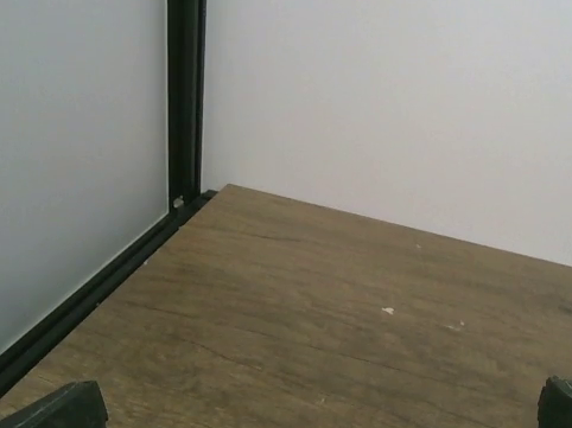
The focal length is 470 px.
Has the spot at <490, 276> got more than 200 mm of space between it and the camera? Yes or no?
yes
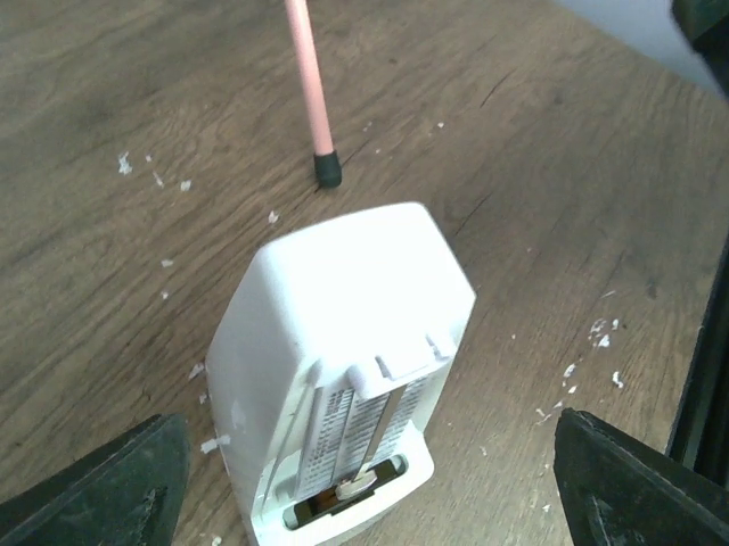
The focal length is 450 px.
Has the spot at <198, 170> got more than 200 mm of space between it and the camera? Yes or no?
yes
